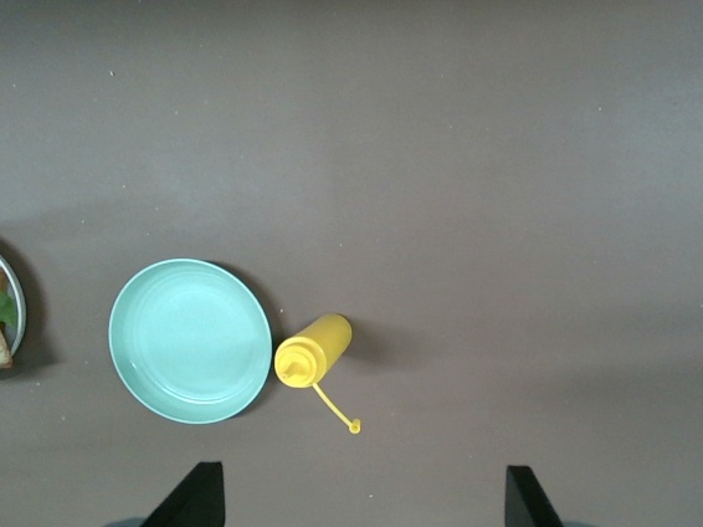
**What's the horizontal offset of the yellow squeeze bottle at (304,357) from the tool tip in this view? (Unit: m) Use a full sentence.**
The side offset from the fingertips to the yellow squeeze bottle at (304,357) works out to 0.070 metres left.

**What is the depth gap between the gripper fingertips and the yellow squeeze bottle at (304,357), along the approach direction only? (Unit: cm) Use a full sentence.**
Only counting the approach direction, the yellow squeeze bottle at (304,357) is forward of the fingertip plane by 25.4 centimetres.

